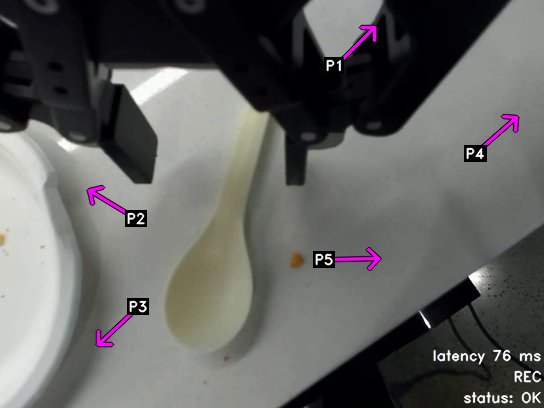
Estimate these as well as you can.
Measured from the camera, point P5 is 0.168 meters away.
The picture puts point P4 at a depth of 0.168 meters.
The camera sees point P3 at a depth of 0.180 meters.
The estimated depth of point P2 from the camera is 0.188 meters.
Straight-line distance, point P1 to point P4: 0.094 meters.
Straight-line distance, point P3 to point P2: 0.066 meters.
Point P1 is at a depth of 0.110 meters.
